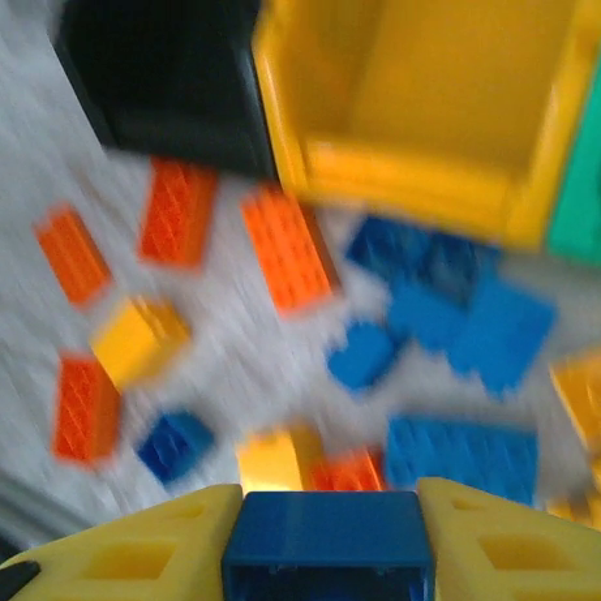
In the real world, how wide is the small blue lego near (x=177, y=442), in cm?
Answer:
Approx. 4 cm
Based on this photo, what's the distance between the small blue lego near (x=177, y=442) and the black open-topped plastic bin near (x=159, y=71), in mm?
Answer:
Approx. 213 mm
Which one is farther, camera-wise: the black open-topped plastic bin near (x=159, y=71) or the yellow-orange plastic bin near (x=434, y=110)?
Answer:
The black open-topped plastic bin
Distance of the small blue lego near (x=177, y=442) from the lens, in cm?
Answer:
Approx. 28 cm
